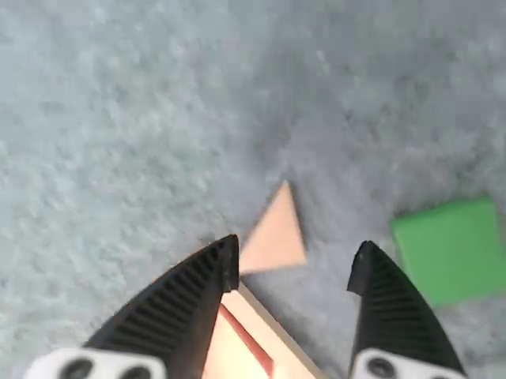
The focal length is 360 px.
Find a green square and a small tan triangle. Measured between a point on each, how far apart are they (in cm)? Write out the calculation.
Green square: pixel (448, 244), depth ≈ 13.6 cm
Small tan triangle: pixel (274, 245), depth ≈ 15.4 cm
Offset in the image plane ≈ 6.5 cm
Depth offset = 15.4 − 13.6 = 1.8 cm
Total distance = √(offset in the image plane² + depth offset²) = √(6.5² + 1.8²) = 6.7 cm
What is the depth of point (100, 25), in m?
0.153
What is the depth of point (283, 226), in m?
0.152
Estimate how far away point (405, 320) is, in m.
0.088
